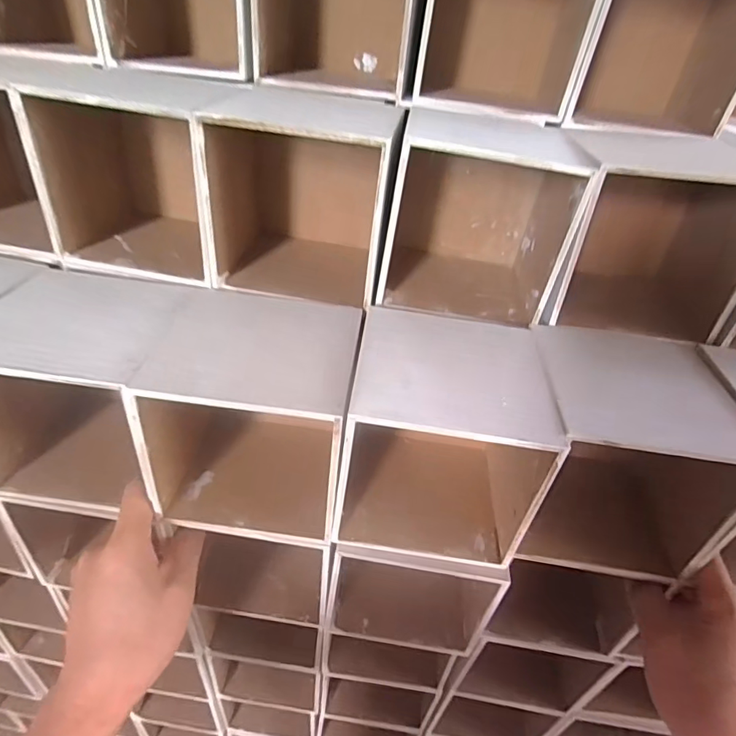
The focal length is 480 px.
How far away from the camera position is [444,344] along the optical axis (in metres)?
0.290

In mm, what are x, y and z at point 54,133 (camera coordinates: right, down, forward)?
(-201, -151, 309)

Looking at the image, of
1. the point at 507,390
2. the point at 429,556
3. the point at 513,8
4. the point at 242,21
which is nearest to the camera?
the point at 507,390

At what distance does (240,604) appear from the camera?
0.378 m

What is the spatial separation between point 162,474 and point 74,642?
10.1 centimetres

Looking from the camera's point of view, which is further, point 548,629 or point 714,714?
point 548,629

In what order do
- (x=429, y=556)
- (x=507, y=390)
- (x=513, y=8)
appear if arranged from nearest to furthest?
(x=507, y=390)
(x=429, y=556)
(x=513, y=8)

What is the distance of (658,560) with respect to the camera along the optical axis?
32.4 centimetres

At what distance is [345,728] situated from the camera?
1.939 ft

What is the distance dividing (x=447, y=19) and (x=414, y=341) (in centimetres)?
30.0

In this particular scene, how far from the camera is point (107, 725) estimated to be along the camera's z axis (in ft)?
0.831

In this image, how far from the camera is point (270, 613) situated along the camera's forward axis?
14.87 inches

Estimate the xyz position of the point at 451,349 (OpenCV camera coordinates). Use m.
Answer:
(0.049, -0.011, 0.285)

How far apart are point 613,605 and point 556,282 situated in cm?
26.4

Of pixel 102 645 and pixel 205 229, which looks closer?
pixel 102 645

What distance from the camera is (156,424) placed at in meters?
0.269

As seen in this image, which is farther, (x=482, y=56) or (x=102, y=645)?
(x=482, y=56)

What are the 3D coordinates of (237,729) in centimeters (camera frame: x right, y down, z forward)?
(-16.3, 45.1, 60.1)

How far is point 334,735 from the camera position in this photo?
1.943 ft

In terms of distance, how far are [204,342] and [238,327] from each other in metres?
0.024

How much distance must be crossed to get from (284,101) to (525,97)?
224 millimetres

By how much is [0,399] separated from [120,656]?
0.172 m

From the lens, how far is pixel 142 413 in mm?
253
